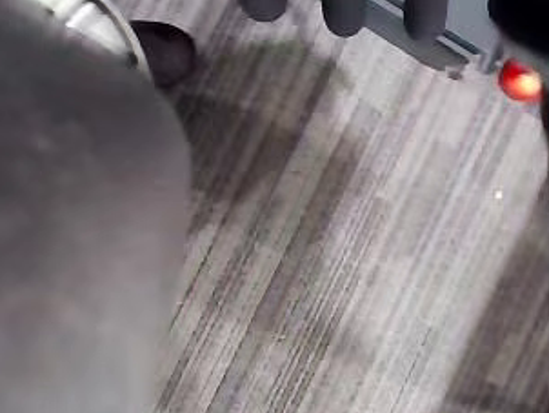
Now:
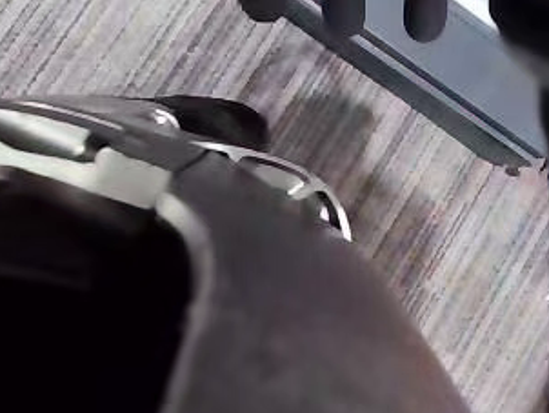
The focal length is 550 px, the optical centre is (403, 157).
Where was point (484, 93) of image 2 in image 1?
out of view
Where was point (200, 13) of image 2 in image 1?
out of view
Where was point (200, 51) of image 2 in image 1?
out of view
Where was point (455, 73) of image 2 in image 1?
out of view
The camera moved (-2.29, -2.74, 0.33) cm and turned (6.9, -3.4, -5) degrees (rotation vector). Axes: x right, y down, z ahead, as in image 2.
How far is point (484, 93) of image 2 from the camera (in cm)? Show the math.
In image 1: out of view, so can't triangulate
Estimated depth ≈ 48.7 cm
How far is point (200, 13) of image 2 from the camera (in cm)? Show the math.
In image 1: out of view, so can't triangulate
Estimated depth ≈ 57.8 cm
